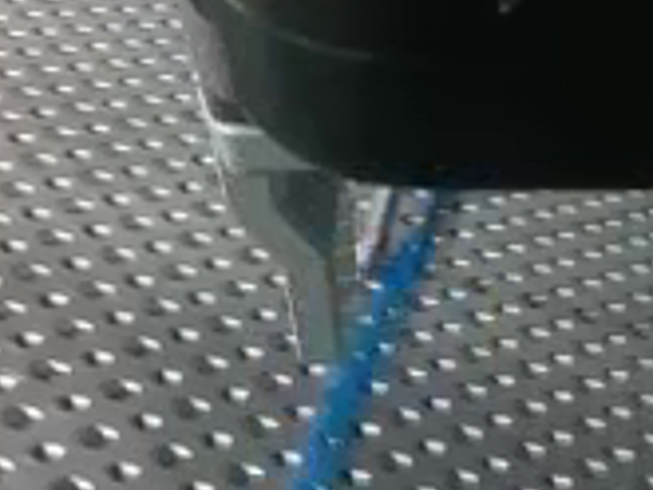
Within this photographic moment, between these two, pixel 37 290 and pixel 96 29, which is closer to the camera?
pixel 37 290

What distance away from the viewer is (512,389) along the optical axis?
38.4cm

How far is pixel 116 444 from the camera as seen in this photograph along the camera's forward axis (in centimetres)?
33.2

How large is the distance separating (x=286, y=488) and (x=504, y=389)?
0.089 meters

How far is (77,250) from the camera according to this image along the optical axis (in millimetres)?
399

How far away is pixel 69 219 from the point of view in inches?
16.18

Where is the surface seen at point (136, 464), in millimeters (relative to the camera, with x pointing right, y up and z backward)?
(-50, -59, -327)

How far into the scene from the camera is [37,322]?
0.366 metres

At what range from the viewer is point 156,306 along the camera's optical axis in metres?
0.386

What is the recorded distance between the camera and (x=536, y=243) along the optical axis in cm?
46.2

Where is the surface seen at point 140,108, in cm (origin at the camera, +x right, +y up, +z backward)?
(-7.1, 5.3, -48.0)

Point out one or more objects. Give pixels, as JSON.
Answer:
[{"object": "cable", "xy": [342, 385]}]

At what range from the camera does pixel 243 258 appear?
415 mm

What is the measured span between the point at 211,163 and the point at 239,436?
0.145m

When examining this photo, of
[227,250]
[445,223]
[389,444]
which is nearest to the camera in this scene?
[389,444]

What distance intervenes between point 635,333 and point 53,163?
21.5 centimetres

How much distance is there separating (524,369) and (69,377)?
14.6 cm

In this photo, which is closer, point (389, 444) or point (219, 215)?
point (389, 444)
